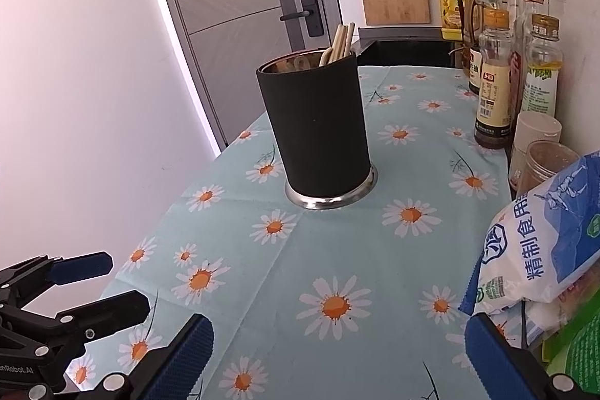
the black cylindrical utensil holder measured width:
10 centimeters
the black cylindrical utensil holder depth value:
29 centimeters
